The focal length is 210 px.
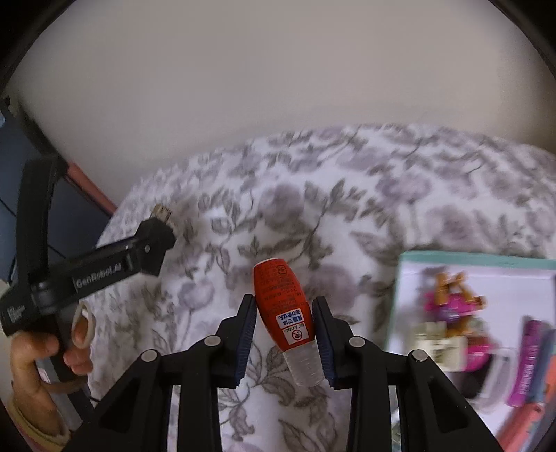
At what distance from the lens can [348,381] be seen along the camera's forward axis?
0.065m

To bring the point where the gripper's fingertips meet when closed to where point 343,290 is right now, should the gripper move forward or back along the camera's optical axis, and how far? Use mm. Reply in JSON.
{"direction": "forward", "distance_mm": 61}

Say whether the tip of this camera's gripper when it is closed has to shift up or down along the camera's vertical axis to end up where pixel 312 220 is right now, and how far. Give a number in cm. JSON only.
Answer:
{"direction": "up", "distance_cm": 6.4}

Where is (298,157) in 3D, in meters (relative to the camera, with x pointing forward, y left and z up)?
(0.322, -0.027, 0.140)

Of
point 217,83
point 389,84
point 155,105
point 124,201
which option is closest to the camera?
point 389,84

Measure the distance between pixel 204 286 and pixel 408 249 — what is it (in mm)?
239

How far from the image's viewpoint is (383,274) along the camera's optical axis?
7.16 inches

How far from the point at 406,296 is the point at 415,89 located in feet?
1.047

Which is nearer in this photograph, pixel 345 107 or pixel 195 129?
pixel 345 107

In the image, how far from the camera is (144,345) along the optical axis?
245 mm

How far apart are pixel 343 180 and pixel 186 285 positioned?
25.2cm

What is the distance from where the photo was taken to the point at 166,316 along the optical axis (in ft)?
0.842

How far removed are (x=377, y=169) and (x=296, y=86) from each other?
0.704 feet

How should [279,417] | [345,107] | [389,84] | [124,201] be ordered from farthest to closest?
[124,201], [345,107], [389,84], [279,417]

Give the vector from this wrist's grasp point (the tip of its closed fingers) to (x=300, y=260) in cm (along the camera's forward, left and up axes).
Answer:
(9.6, -1.8, 2.0)

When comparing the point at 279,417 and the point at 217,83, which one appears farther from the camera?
the point at 217,83

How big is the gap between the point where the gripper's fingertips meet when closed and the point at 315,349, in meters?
0.034

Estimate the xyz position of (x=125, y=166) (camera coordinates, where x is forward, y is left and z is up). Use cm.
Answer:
(71.2, 68.6, 34.5)

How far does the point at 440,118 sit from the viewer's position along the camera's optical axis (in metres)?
0.240

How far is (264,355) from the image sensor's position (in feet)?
0.606

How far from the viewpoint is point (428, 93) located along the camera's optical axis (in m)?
0.218

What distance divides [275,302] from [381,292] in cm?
11.2

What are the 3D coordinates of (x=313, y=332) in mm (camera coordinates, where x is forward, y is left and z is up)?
(110, -17, -48)

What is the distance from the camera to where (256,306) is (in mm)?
120

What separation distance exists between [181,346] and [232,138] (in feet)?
1.450

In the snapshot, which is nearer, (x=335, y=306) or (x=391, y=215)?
(x=335, y=306)

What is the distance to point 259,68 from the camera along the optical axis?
287mm
